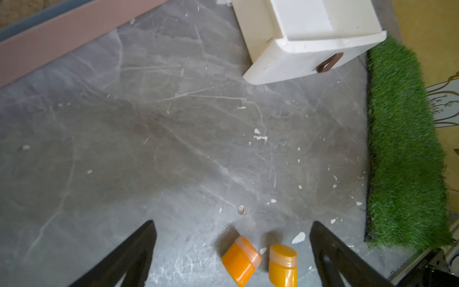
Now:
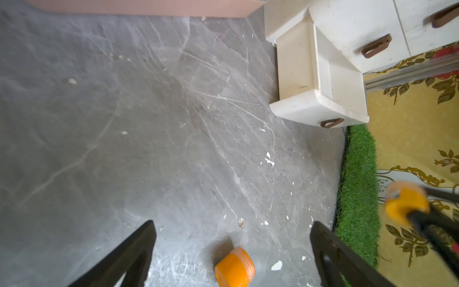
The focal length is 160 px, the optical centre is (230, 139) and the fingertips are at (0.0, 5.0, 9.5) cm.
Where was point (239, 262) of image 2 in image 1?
[241, 251]
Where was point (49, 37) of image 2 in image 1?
out of view
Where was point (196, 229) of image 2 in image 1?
[192, 231]
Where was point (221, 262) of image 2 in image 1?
[226, 253]
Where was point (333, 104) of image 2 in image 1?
[313, 44]
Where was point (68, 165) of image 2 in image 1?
[50, 217]
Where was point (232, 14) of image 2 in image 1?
out of view
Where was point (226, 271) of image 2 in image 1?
[228, 263]
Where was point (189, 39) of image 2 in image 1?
[124, 52]
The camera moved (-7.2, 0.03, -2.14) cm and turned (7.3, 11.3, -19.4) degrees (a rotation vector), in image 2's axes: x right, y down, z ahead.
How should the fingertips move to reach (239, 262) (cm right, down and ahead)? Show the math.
Match in image 1: (241, 251)
Lens distortion: small
Corrected for the turn = (241, 251) rotated by (-7.3, -11.3, 19.4) degrees = (162, 280)
Disparity in x = 162 - 239 = -77 px
Pixels from centre = 162 - 230 = -68 px
Depth = (focal length * move right - pixels from centre * move ahead) / disparity = (160 * (-7.2) - (-68) * (-2.14)) / (-77) = (-1152 - 145.52) / (-77) = -1297.52 / (-77) = 16.9 cm
Right of the camera: about 0.9 cm
Down from the camera: about 12.2 cm
Offset = (right, down, depth) - fingertips = (0.9, 12.2, 16.9) - (0.0, 5.0, 9.5) = (0.9, 7.2, 7.4) cm
If I closed now, would that point be between the fingertips? no
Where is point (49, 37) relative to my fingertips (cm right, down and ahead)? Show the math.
Match in image 1: out of view, so can't triangulate
Depth: about 11.9 cm
Right of the camera: about -13.5 cm
Down from the camera: about -7.1 cm
Offset = (right, down, depth) - fingertips = (-13.5, -7.1, 11.9) - (0.0, 5.0, 9.5) = (-13.5, -12.1, 2.4) cm
If I closed now, would that point be between the fingertips? no
